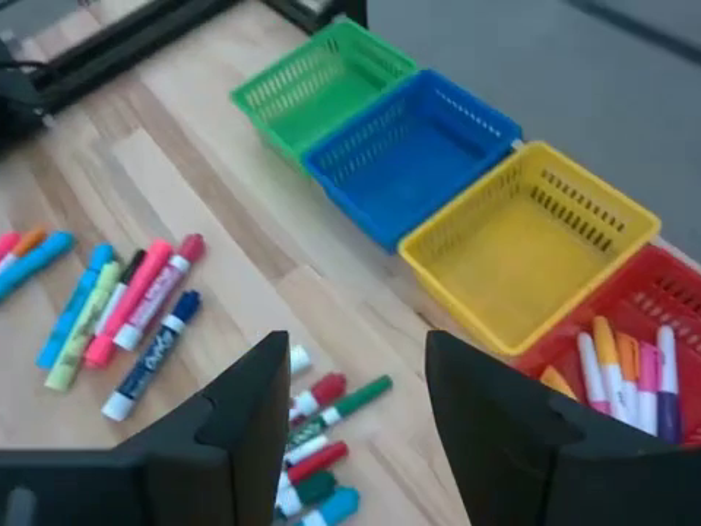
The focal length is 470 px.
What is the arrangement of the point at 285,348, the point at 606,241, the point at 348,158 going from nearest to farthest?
the point at 285,348
the point at 606,241
the point at 348,158

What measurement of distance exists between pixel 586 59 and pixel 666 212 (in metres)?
0.649

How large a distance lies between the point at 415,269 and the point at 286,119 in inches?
9.84

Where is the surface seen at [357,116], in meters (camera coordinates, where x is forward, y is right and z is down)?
(0.420, 0.005, -0.129)

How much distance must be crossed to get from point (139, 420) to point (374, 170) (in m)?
0.304

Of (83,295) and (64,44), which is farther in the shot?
(64,44)

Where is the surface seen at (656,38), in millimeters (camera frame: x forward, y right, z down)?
(1721, 1054, -777)

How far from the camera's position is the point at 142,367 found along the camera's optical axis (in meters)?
0.372

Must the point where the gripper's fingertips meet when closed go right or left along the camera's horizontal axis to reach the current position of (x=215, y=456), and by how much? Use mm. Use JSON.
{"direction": "left", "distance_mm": 18}

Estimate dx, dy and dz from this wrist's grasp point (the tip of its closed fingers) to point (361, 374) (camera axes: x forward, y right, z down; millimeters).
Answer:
(264, 6, 69)

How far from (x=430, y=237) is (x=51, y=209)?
39.6 centimetres

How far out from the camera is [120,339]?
0.386 meters

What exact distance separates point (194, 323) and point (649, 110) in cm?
168.1

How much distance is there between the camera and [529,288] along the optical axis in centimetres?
39.1

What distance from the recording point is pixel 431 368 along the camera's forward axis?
10.3 centimetres

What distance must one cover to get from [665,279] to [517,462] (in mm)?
340

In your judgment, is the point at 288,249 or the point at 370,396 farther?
the point at 288,249

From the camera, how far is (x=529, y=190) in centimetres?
42.3

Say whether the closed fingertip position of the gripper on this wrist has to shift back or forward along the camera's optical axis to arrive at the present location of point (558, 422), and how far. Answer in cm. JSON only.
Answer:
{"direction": "back", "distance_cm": 4.3}

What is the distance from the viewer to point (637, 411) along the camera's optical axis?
33.5 cm

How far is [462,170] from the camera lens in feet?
1.480

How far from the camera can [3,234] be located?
1.540 ft

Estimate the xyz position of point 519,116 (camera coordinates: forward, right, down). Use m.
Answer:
(1.614, 0.553, -0.485)

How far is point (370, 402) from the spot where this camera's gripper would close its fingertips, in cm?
26.8

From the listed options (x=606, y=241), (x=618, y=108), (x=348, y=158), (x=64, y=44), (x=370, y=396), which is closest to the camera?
(x=370, y=396)

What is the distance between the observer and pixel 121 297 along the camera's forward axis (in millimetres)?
407

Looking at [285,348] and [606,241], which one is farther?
[606,241]
